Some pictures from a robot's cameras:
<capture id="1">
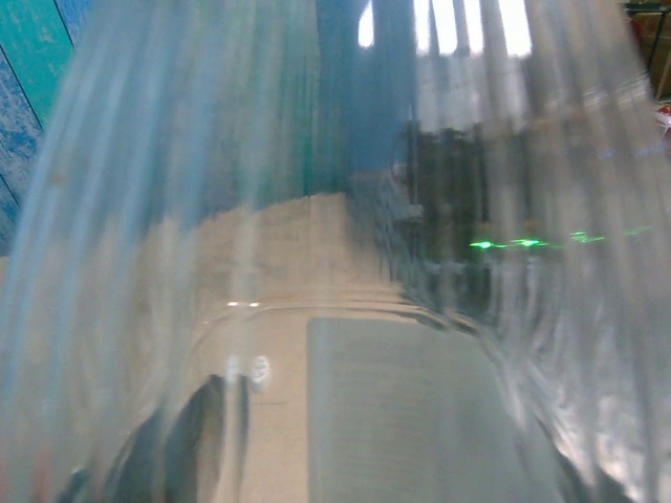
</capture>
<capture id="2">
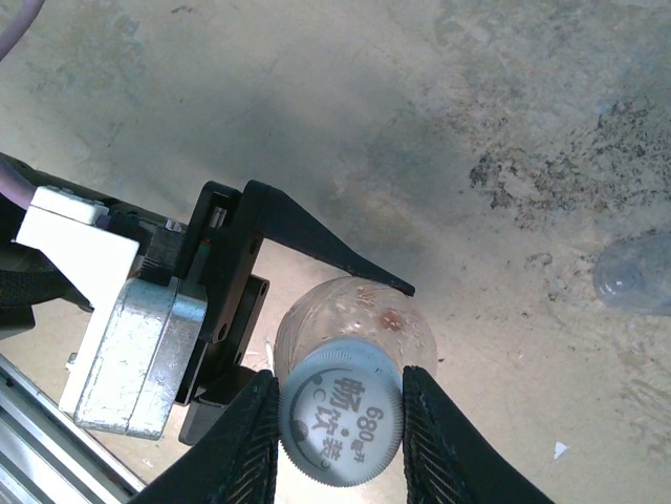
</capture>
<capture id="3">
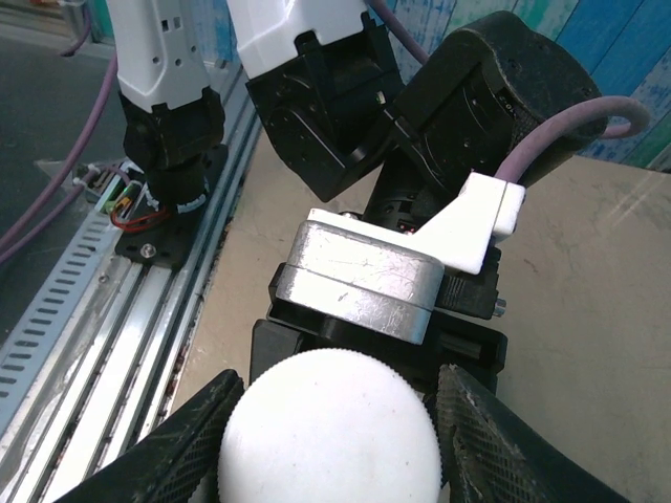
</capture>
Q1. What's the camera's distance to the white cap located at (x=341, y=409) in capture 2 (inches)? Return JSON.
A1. {"answer_in": 3.6}

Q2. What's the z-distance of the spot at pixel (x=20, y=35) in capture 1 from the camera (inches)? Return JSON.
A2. {"answer_in": 19.7}

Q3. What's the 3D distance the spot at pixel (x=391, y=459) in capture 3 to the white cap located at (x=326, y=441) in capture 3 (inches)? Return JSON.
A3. {"answer_in": 0.4}

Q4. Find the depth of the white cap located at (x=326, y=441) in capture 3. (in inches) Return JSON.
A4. {"answer_in": 2.8}

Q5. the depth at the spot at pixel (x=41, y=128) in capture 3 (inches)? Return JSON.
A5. {"answer_in": 20.3}

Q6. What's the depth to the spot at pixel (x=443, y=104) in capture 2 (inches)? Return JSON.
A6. {"answer_in": 14.4}

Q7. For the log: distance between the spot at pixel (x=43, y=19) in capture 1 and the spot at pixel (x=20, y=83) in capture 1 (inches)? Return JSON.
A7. {"answer_in": 3.5}

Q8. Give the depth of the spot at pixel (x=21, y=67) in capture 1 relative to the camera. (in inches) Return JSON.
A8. {"answer_in": 20.3}

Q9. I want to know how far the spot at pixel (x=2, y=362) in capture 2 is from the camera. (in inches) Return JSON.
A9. {"answer_in": 15.2}

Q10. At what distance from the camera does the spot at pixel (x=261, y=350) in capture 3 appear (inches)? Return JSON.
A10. {"answer_in": 6.3}

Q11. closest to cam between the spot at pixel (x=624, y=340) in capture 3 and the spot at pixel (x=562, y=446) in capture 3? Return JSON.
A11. {"answer": "spot at pixel (x=562, y=446) in capture 3"}

